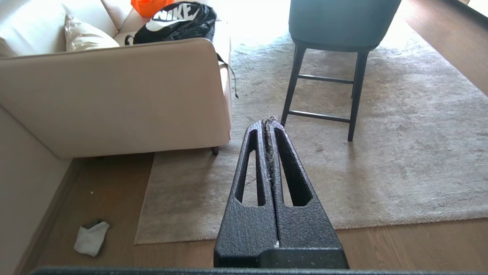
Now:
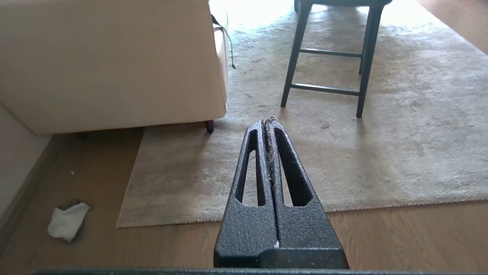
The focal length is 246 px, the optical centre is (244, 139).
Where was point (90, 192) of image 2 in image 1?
[108, 211]
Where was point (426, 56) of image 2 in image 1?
[413, 80]
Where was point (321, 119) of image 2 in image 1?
[315, 143]
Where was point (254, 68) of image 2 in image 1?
[254, 91]
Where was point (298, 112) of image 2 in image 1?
[295, 135]
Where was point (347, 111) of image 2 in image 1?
[340, 135]
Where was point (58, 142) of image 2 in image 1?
[77, 165]
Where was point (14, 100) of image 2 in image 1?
[44, 132]
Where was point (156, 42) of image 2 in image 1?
[170, 87]
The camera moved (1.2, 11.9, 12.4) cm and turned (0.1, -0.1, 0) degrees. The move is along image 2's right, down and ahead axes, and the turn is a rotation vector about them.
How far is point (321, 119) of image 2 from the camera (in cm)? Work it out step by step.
Same point in image 1: (315, 143)
Lens distortion: small
Corrected for the turn = (315, 143) rotated by (-0.1, 0.1, 0) degrees = (315, 143)
Parallax in y = 143 - 119 = 24 px
Pixels from centre = 143 - 139 = 4 px
Depth = (focal length * move down - pixels from centre * move ahead) / parallax = (246 * 11.9 - 4 * 12.4) / 24 = (2927.4 - 49.6) / 24 = 2877.8 / 24 = 119.9 cm
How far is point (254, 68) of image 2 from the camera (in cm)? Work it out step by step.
Same point in image 1: (254, 91)
Lens distortion: small
Corrected for the turn = (254, 91) rotated by (-0.1, 0.1, 0) degrees = (254, 91)
Parallax in y = 91 - 68 = 23 px
Pixels from centre = 91 - 139 = -48 px
Depth = (focal length * move down - pixels from centre * move ahead) / parallax = (246 * 11.9 - (-48) * 12.4) / 23 = (2927.4 - (-595.2)) / 23 = 3522.6 / 23 = 153.2 cm
